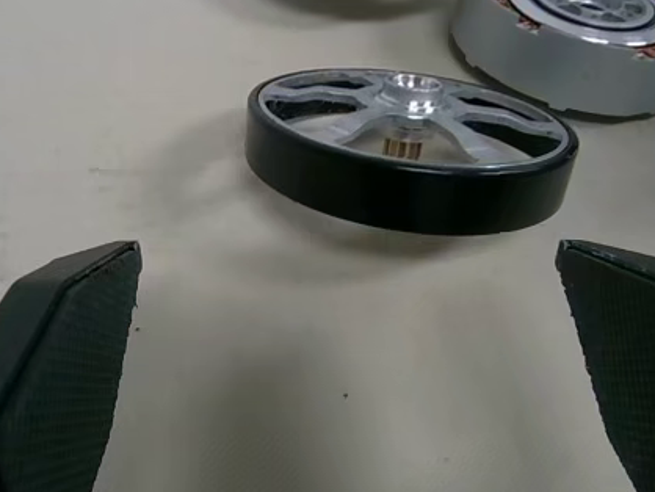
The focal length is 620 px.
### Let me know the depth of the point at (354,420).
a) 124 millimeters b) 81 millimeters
a

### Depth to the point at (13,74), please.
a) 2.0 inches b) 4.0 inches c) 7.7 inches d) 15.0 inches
c

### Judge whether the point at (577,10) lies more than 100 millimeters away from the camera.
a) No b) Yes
b

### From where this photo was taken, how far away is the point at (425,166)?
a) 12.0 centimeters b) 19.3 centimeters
a

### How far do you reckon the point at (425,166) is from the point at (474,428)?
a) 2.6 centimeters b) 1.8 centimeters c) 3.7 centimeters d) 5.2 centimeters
d

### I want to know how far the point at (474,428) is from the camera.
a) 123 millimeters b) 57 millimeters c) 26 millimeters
a

